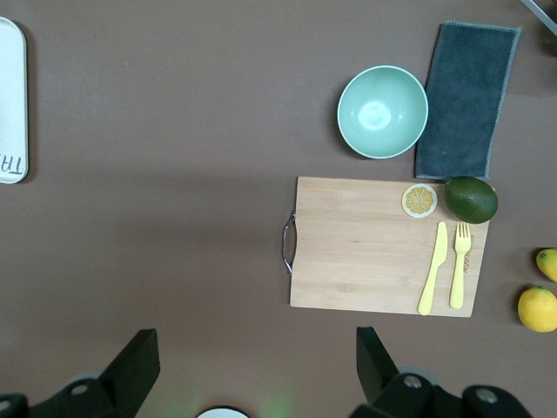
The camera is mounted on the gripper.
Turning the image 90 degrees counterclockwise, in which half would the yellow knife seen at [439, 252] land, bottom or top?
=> top
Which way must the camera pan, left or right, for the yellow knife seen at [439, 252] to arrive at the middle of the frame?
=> right
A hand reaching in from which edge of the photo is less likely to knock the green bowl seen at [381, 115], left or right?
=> left
